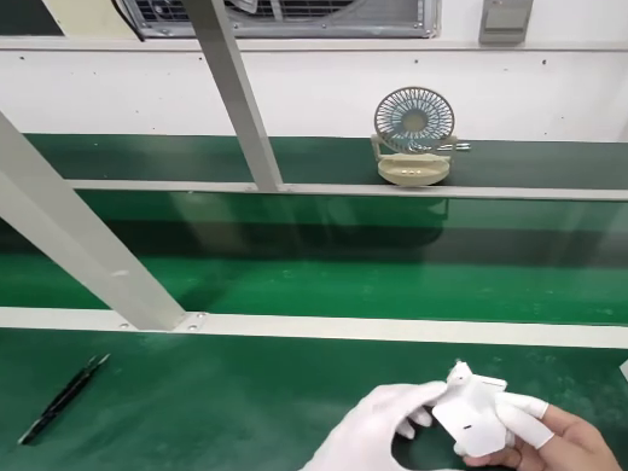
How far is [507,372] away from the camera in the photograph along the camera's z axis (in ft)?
1.137

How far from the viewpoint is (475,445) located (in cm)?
23.1

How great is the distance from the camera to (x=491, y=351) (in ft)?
1.231

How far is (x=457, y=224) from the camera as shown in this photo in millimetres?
888

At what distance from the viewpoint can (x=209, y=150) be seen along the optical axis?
1332mm

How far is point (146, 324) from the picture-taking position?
0.495m

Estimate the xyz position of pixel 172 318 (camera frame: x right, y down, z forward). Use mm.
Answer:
(-171, 139, 508)

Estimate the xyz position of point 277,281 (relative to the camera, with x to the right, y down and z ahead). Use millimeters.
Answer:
(-50, 88, 565)

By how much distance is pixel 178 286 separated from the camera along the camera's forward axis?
59.0cm

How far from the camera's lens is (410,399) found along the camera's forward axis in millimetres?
261

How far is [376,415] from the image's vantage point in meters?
0.254

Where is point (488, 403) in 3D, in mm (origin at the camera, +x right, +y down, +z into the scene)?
(133, 173, 253)
